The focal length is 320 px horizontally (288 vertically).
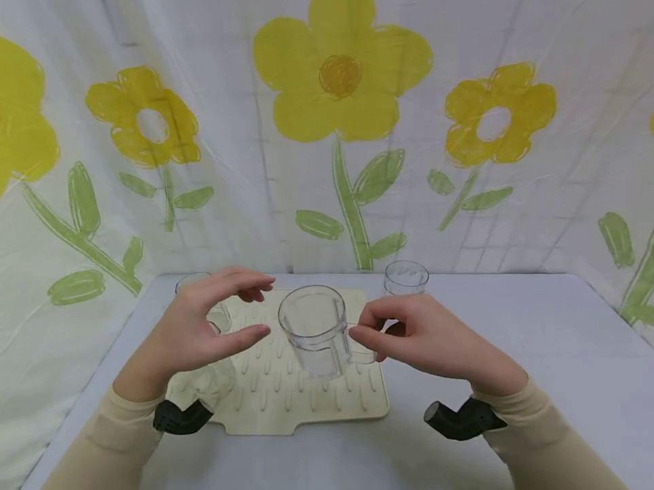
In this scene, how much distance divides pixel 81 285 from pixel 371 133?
0.568m

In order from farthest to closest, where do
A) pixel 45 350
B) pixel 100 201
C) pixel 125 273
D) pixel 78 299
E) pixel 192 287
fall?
pixel 125 273
pixel 100 201
pixel 78 299
pixel 45 350
pixel 192 287

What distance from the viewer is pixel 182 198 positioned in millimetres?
623

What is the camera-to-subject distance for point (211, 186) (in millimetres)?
621

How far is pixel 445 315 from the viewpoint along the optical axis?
0.346 meters

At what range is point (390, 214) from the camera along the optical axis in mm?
680

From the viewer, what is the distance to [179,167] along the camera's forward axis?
0.588m

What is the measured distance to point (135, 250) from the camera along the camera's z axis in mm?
652

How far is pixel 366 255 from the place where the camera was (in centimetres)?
75.9

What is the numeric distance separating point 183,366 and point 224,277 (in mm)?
108

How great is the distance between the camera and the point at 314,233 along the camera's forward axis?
27.78 inches

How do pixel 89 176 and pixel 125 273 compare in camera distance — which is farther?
pixel 125 273

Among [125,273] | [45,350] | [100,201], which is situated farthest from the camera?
[125,273]

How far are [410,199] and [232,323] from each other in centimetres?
45.2

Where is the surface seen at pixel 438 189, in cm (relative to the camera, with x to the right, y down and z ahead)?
(21.5, -11.8, 64.4)

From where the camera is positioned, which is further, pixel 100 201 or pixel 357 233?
pixel 357 233

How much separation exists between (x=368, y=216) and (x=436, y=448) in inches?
17.66

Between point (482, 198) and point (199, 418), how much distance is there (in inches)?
24.82

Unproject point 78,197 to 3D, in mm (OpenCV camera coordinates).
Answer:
(-409, -87, 499)

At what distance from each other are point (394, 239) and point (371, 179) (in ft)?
0.529

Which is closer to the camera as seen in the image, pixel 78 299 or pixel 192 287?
pixel 192 287

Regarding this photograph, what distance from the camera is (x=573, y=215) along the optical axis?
0.686 m

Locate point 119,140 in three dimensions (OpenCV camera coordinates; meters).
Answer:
(-0.357, -0.201, 0.528)
